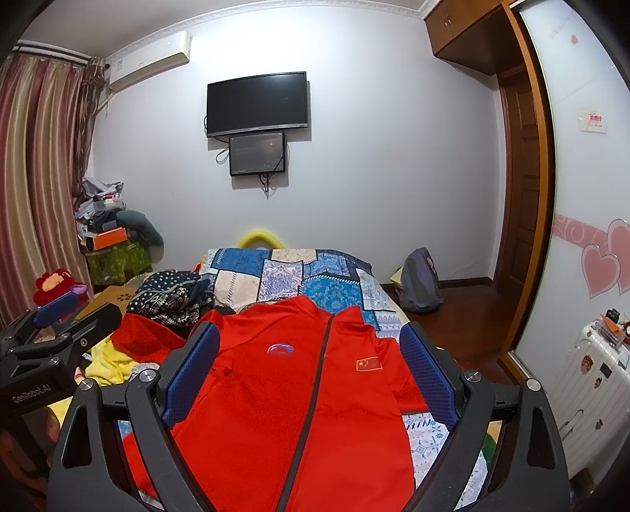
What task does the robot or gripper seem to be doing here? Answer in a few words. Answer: Handling clothes, perhaps folding them
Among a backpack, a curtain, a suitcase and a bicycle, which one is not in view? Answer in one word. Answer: Bicycle
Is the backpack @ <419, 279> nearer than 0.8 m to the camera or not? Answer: no
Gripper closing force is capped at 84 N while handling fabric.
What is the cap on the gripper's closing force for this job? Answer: The closing force is capped at 84 N.
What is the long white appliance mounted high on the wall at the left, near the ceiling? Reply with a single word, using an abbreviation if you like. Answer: AC
